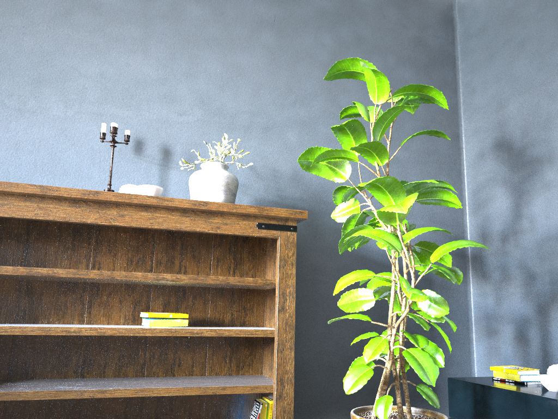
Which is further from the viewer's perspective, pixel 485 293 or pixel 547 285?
pixel 485 293

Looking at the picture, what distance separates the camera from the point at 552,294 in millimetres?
2528

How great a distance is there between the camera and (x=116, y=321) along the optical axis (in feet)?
7.66

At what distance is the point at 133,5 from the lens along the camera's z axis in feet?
8.84

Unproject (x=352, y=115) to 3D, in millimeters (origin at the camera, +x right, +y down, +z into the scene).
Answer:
(374, -512, 2446)

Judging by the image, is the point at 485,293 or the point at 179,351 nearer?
the point at 179,351

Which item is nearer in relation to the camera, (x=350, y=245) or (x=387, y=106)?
(x=350, y=245)

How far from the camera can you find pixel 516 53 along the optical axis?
9.54 feet

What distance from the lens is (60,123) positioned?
246cm

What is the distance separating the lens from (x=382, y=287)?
82.0 inches

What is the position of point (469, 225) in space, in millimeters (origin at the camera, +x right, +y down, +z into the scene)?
(1247, 55, 3165)

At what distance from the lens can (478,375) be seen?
117 inches

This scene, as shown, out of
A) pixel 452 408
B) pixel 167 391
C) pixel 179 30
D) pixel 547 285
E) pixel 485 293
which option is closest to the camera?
pixel 167 391

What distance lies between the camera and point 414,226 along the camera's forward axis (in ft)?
7.58

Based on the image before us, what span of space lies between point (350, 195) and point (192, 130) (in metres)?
0.97

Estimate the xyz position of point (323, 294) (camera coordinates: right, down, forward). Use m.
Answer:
(0.26, 0.44, 2.76)

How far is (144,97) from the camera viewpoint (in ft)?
8.60

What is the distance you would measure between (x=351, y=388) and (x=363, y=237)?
2.20ft

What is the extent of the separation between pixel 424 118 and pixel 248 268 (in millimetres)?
1595

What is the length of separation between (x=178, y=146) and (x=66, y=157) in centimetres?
57

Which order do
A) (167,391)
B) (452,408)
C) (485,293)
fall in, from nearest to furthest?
(167,391)
(452,408)
(485,293)

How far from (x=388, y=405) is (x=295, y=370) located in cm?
91

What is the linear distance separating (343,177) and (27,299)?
5.16 feet
